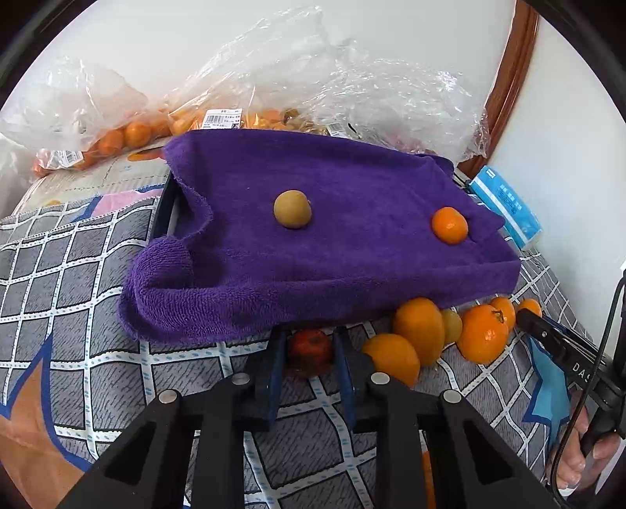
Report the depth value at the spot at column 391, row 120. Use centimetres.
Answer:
28.2cm
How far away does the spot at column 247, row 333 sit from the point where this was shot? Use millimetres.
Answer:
109mm
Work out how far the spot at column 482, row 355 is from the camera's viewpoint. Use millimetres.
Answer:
124mm
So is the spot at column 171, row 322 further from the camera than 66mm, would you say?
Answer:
yes
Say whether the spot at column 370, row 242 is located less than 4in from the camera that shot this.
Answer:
no
